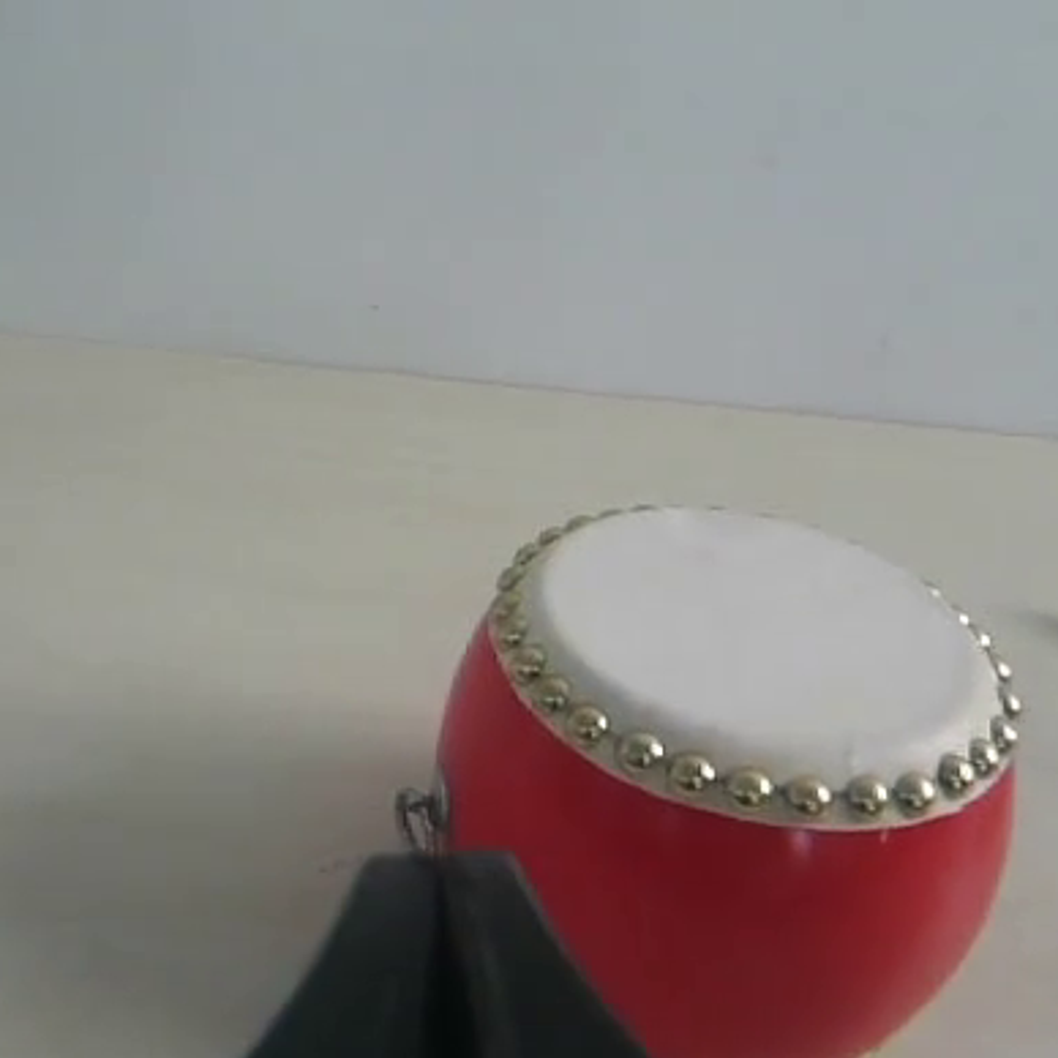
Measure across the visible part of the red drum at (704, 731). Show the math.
True size: about 13.8 cm
Opposite edges: (524, 551), (948, 975)
Size in the image = sqrt((948 - 524)^2 + (975 - 551)^2) = 600 px
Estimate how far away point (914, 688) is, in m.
0.298
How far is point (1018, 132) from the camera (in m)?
0.611
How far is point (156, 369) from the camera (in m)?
0.657
